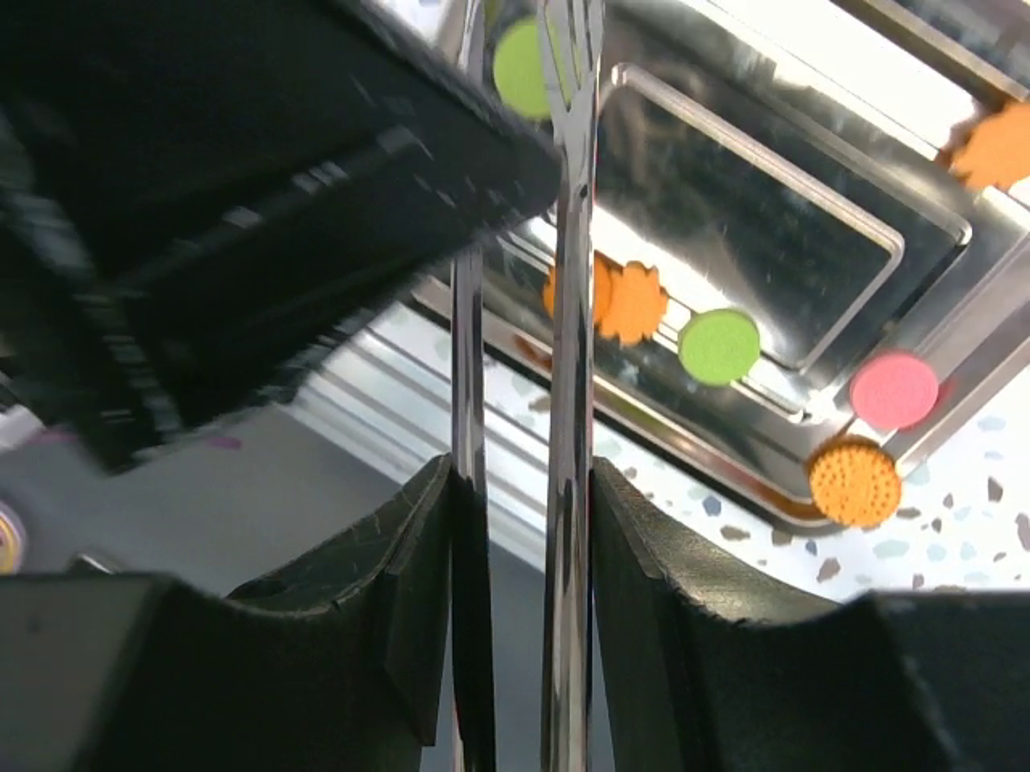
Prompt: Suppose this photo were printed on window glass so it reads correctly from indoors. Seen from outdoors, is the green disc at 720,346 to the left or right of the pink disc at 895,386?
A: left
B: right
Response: B: right

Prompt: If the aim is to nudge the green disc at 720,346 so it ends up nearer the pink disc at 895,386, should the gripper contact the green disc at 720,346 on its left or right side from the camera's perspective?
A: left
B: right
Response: A: left

